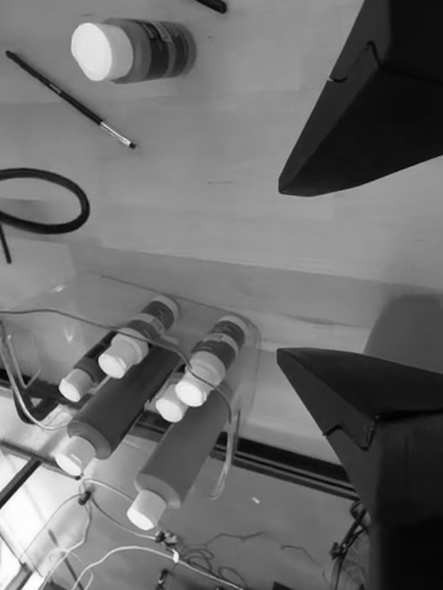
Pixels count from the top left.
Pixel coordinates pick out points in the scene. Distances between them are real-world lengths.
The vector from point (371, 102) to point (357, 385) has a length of 0.048 metres.
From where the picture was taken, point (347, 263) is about 0.326 metres away.
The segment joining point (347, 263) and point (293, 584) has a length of 2.606 metres.
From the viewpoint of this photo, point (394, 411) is 0.060 metres away.
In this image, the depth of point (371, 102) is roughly 0.066 metres.
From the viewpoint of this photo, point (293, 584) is 2.250 metres away.
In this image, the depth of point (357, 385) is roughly 0.071 metres.
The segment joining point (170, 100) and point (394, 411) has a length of 0.319 metres.
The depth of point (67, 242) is 0.444 metres.
